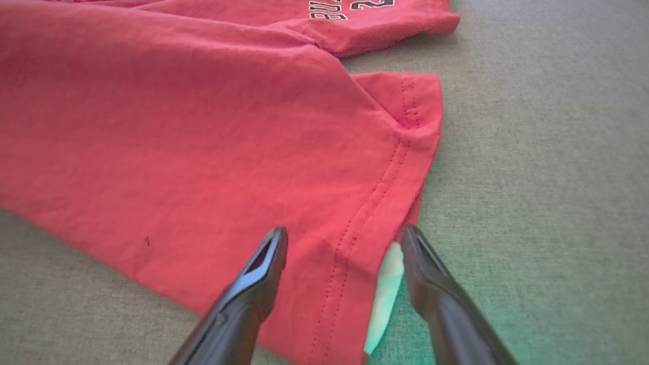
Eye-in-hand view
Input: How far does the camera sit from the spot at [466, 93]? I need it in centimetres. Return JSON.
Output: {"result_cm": 15.9}
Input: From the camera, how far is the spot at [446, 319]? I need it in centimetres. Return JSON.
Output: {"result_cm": 6.7}
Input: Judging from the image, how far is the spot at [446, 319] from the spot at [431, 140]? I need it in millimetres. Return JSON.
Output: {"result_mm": 84}
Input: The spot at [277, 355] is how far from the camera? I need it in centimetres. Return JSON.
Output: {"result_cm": 9.7}
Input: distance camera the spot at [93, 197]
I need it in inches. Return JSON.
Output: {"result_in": 5.2}
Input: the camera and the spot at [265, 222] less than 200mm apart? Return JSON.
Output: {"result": true}
